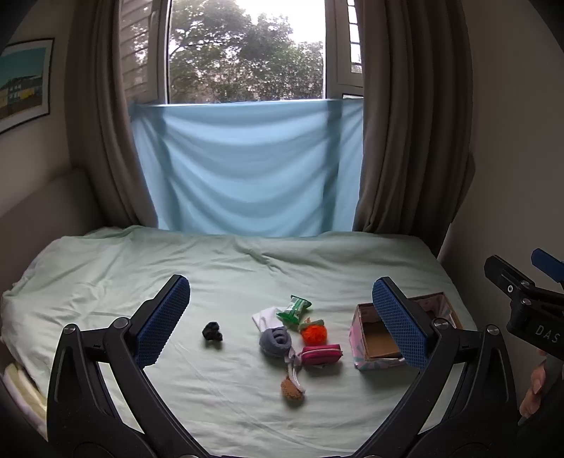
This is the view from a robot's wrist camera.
Q1. Tell me the distance between the camera and point column 335, row 316. [cm] Round it.
A1. 61 cm.

Q2. depth from camera for point column 122, row 124
[cm] Round it.
A2. 81 cm.

Q3. Any idea how far the bed at column 106, row 268 is from point column 379, row 127 in cm? Round it.
A3. 128 cm.

Q4. From the camera, how far is point column 340, row 64 in cm? Round it.
A4. 83 cm.

Q5. What's the straight distance from point column 385, row 187 over to point column 335, row 316 in cm? Round it.
A5. 55 cm.

